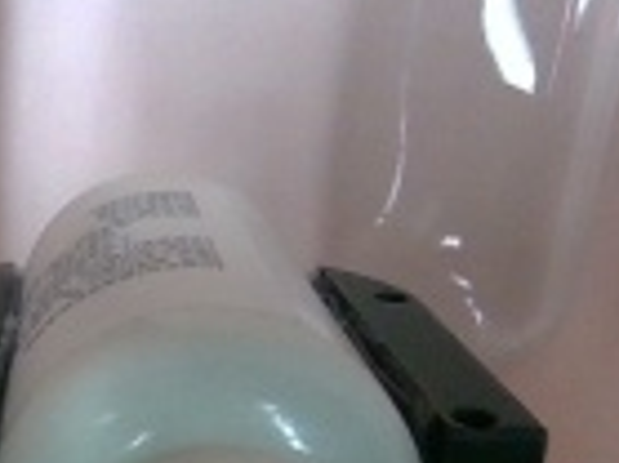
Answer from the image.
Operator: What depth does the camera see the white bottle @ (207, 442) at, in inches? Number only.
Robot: 2.7
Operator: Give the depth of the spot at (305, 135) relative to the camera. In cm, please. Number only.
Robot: 17.7
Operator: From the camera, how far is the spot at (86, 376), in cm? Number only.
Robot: 6.8
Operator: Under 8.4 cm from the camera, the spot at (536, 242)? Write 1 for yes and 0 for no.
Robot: 0
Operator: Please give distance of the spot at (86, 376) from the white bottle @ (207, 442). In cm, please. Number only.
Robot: 1.0
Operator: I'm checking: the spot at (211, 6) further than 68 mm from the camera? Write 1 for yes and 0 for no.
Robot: 1
